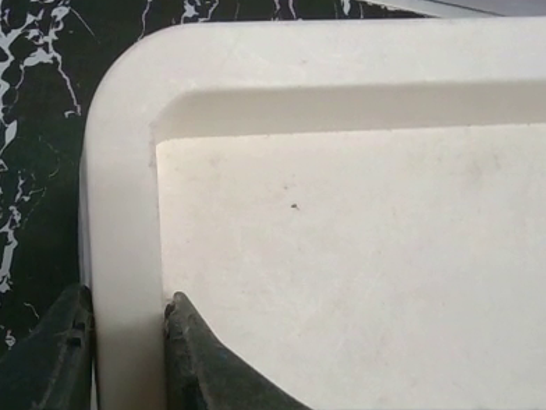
Between the spot at pixel (447,43) and the spot at pixel (61,50), the more distant from the lens is the spot at pixel (61,50).
Measured from the camera, the spot at pixel (523,36) is 14.4 centimetres away.
The spot at pixel (424,247) has a depth from the camera of 17.4 centimetres.
The camera sees the spot at pixel (468,11) at a depth of 49.1 centimetres.
Seen from the camera, the spot at pixel (113,165) lies at a depth of 12.4 centimetres.
The spot at pixel (74,17) has a depth from the camera of 39.5 centimetres.
